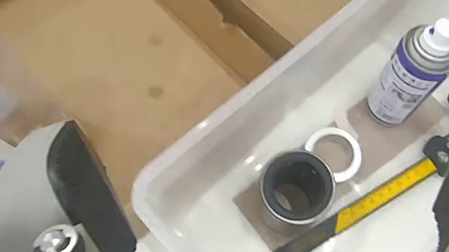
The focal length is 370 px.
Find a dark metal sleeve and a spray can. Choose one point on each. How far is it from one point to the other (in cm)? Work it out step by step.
Dark metal sleeve: at (296, 196), depth ≈ 27.1 cm
Spray can: at (412, 76), depth ≈ 26.5 cm
Gap across the image ≈ 12.2 cm
Depth gap = 27.1 - 26.5 = 0.6 cm
Total distance = √(gap across the image² + depth gap²) = √(12.2² + 0.6²) = 12.2 cm
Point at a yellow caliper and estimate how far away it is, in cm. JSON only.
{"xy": [384, 192], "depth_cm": 30.7}
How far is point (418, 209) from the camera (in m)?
0.313
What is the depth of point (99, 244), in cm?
9.3
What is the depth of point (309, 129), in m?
0.334
